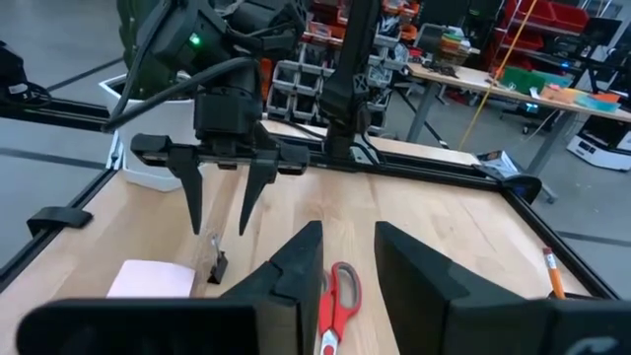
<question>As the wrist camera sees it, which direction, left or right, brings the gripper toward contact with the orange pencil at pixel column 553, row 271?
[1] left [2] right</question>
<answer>[2] right</answer>
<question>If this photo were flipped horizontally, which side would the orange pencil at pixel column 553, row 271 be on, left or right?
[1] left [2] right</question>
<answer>[1] left</answer>
